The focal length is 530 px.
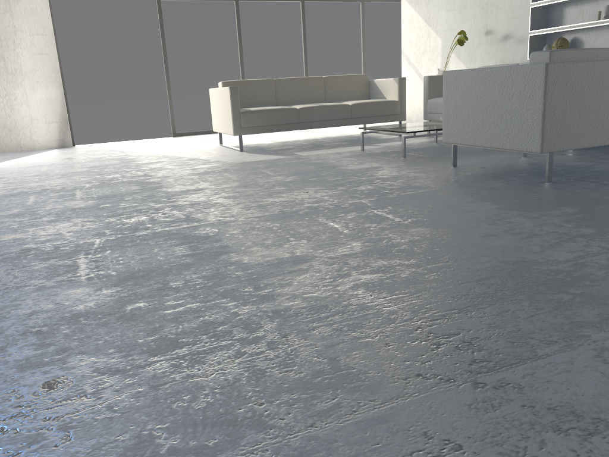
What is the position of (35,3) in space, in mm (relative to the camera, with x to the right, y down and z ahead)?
(-3078, -2568, 6032)

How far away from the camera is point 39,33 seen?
6.11 m

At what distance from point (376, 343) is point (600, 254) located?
90 cm

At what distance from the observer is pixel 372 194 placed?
268 centimetres

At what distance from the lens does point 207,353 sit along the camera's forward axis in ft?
3.73

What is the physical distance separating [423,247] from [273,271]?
52cm

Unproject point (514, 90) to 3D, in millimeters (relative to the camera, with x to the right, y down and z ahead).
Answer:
(1090, -717, 2736)

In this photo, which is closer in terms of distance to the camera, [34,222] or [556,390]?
[556,390]

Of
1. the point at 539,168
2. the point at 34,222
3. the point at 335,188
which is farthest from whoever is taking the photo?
the point at 539,168

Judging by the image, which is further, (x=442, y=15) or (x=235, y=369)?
(x=442, y=15)

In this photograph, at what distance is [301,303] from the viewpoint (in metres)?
1.37

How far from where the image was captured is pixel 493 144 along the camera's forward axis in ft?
9.62

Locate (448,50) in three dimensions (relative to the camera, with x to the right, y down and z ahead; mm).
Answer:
(1685, -2090, 6189)

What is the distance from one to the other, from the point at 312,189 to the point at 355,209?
58 cm

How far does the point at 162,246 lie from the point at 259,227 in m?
0.40

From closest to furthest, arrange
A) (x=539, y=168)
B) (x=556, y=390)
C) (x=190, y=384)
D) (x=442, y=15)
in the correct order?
(x=556, y=390), (x=190, y=384), (x=539, y=168), (x=442, y=15)

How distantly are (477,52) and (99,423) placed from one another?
5.80m

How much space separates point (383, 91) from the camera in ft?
18.7

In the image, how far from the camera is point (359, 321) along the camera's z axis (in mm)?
1245

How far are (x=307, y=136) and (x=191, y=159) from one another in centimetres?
187

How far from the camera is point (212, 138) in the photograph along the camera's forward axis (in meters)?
6.50

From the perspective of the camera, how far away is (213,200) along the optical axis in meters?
2.76

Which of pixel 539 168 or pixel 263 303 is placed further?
pixel 539 168
